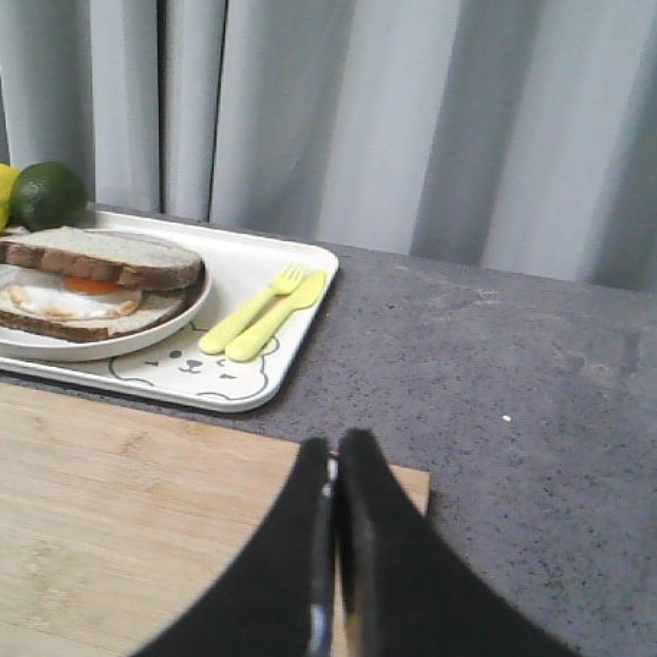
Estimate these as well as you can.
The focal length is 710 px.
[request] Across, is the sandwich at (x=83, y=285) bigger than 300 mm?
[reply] Nope
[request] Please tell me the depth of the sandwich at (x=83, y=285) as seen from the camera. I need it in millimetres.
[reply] 548 mm
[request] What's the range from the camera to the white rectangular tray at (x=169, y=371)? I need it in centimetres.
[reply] 51.0 cm
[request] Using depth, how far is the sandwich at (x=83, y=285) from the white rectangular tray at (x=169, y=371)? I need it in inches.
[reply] 4.1 in
